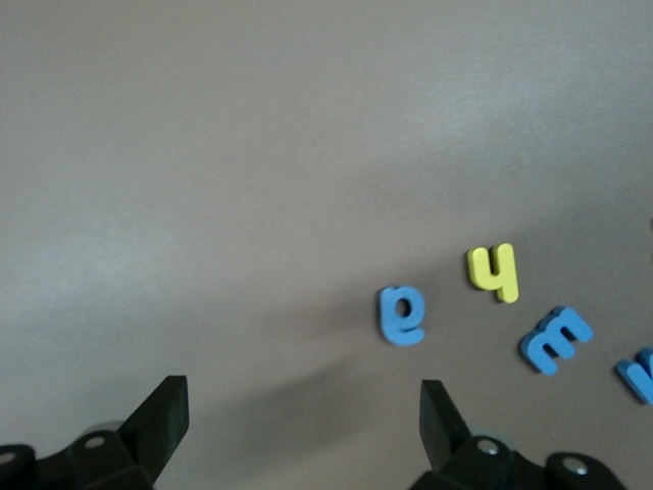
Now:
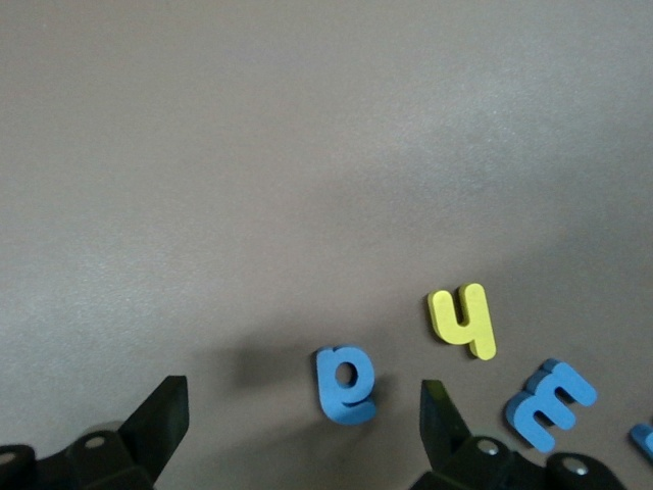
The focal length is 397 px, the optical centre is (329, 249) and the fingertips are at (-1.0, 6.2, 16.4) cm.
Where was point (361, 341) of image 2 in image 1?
[416, 283]
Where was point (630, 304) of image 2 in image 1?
[625, 267]
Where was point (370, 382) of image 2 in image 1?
[421, 314]
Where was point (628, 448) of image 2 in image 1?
[613, 377]
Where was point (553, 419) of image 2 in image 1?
[558, 351]
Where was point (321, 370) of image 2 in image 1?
[384, 304]
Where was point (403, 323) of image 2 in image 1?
[448, 271]
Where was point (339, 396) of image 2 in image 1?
[396, 324]
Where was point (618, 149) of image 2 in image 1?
[629, 144]
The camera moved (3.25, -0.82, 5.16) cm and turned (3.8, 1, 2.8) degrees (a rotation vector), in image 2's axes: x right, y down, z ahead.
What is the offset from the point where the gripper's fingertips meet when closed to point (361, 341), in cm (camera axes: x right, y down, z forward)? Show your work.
Match in image 1: (416, 283)
Lens distortion: small
Corrected for the turn = (416, 283) rotated by (-3.8, -1, -2.8) degrees = (412, 305)
Shift in x = 412 − 361 = 51 px
Pixels from centre = 412 − 329 = 83 px
Depth = (focal length × move right − pixels from centre × move ahead) / shift = (397 × 3.25 − 83 × 5.16) / 51 = (1290.25 − 428.28) / 51 = 861.97 / 51 = 16.9 cm
Right of the camera = (x − centre x) × depth / focal length = (361 − 329) × 16.9 / 397 = 1.4 cm
Down from the camera = (y − centre y) × depth / focal length = (341 − 249) × 16.9 / 397 = 3.9 cm
Offset = (right, down, depth) − fingertips = (1.4, 3.9, 16.9) − (-1.0, 6.2, 16.4) = (2.4, -2.3, 0.5) cm
Would closing now pinch that exact spot? no
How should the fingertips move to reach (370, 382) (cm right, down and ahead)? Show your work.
Match in image 1: (421, 314)
Lens distortion: small
Corrected for the turn = (421, 314) rotated by (-3.8, -1, -2.8) degrees = (419, 337)
Shift in x = 419 − 370 = 49 px
Pixels from centre = 419 − 329 = 90 px
Depth = (focal length × move right − pixels from centre × move ahead) / shift = (397 × 3.25 − 90 × 5.16) / 49 = (1290.25 − 464.4) / 49 = 825.85 / 49 = 16.9 cm
Right of the camera = (x − centre x) × depth / focal length = (370 − 329) × 16.9 / 397 = 1.7 cm
Down from the camera = (y − centre y) × depth / focal length = (382 − 249) × 16.9 / 397 = 5.7 cm
Offset = (right, down, depth) − fingertips = (1.7, 5.7, 16.9) − (-1.0, 6.2, 16.4) = (2.7, -0.5, 0.5) cm
Would closing now pinch that exact spot? maybe
